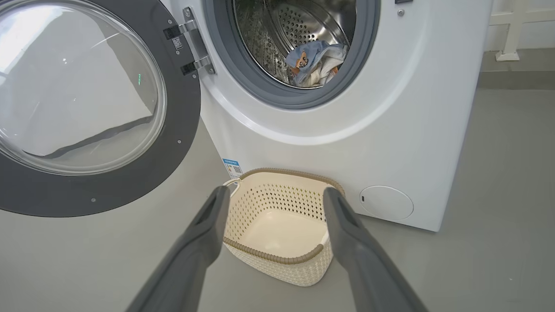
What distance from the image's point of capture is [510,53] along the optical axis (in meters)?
0.817

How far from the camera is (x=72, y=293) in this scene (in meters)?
0.576

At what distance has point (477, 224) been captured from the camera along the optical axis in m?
0.486

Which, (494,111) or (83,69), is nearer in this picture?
(83,69)

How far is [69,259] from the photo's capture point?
68.4cm

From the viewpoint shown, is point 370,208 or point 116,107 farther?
point 370,208

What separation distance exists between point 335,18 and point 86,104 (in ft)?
2.049

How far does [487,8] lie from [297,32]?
49.5 cm

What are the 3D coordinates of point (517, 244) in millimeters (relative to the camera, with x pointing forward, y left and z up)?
(435, -446, -165)

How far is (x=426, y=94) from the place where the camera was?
333mm

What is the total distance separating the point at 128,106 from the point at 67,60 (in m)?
0.110

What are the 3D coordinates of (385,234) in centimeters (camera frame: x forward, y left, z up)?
(51.4, -23.2, -16.9)

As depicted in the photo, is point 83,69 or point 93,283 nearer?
point 83,69

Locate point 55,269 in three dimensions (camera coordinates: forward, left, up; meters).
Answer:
(0.663, 0.672, -0.346)

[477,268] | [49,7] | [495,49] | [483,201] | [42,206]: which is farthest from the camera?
[495,49]

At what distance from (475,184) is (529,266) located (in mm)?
213

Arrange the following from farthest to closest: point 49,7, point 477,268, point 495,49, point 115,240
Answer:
point 495,49
point 115,240
point 477,268
point 49,7

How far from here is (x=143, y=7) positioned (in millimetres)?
397

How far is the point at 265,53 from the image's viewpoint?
573 mm

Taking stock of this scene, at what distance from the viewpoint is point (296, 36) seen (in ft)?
2.224

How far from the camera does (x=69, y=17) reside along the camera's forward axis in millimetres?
324

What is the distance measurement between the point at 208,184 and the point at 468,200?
73.2cm

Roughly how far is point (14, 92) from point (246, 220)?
50.3 cm
